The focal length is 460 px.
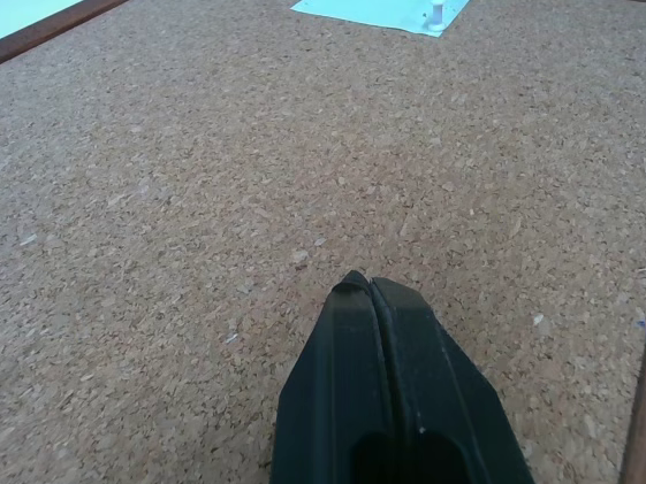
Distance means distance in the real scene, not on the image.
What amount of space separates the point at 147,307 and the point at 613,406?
103 millimetres

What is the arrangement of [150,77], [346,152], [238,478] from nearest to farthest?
[238,478] < [346,152] < [150,77]

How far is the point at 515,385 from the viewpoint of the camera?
0.090 meters

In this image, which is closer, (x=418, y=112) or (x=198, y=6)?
(x=418, y=112)

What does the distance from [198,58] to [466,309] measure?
0.155m

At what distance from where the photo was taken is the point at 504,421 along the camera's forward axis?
2.58 inches

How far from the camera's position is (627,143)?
0.449 feet

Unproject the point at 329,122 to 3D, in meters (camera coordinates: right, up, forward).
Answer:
(0.002, 0.041, 0.154)

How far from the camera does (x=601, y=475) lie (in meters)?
0.078

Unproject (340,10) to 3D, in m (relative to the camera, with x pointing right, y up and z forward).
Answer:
(0.008, 0.109, 0.214)

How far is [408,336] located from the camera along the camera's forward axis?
0.249 feet

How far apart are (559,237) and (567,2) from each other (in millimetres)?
150

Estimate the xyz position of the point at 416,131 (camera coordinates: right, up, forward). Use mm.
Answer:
(30, 36, 148)

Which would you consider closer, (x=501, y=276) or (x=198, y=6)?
(x=501, y=276)

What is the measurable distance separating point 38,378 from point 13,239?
4.9 cm

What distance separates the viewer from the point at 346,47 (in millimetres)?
189

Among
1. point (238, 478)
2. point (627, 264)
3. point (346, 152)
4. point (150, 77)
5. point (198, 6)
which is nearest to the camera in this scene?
point (238, 478)

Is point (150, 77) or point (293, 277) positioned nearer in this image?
point (293, 277)

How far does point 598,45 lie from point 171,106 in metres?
0.168

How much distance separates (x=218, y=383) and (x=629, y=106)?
15.6cm

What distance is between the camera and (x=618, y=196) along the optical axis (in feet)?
0.402

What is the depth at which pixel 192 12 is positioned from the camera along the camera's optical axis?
0.225 meters

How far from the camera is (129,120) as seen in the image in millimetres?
164
